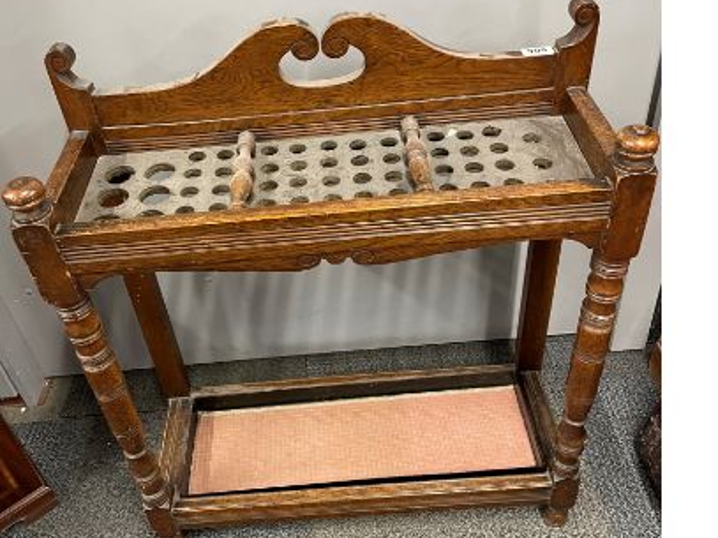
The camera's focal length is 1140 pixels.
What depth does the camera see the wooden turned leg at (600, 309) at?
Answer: I'd say 148.3 centimeters.
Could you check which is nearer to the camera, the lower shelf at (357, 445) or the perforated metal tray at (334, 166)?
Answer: The perforated metal tray, it seems.
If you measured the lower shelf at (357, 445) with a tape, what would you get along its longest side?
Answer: It comes to about 62.9 centimeters.
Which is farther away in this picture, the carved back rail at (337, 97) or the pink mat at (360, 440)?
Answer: The farther one is the pink mat.
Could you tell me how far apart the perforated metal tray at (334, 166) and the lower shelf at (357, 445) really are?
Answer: That's roughly 53.4 centimeters.
